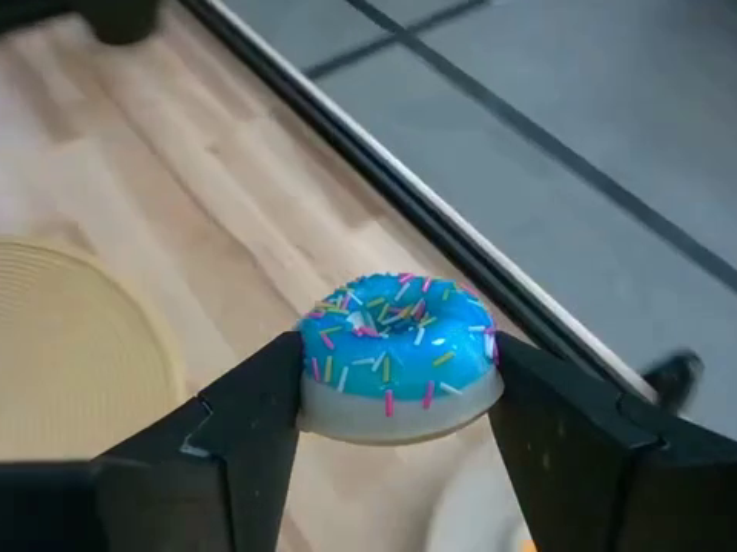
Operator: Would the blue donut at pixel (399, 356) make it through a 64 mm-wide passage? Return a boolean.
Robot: true
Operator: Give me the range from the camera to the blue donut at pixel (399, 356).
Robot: 87 mm
